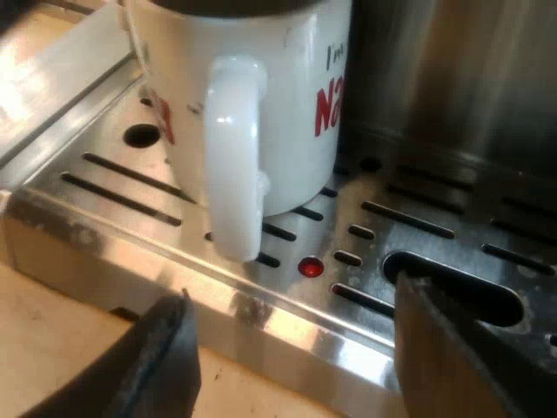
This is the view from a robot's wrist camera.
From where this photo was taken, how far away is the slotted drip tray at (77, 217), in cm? It's about 22.5 centimetres away.
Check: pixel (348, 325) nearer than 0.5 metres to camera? Yep.
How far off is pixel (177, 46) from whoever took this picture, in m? Depth: 0.170 metres.
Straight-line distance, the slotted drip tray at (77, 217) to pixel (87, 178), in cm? Roughly 2.3 centimetres.
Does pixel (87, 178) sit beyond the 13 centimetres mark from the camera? Yep.
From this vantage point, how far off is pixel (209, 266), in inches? Somewhere near 8.2 inches.
